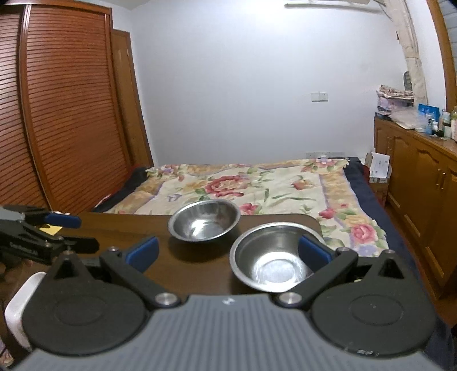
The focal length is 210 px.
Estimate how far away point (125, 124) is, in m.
1.275
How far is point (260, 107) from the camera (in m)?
1.885
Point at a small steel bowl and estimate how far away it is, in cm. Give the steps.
Position in the image: (202, 221)
Opposite edges: (168, 227), (240, 215)
Apparent span = sqrt((240 - 168)^2 + (227 - 215)^2) = 73 px
Real span ≈ 12.5 cm
Distance from the camera = focal length * real span / apparent span = 210 * 12.5 / 73 = 36.0 cm
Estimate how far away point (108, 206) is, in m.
1.023
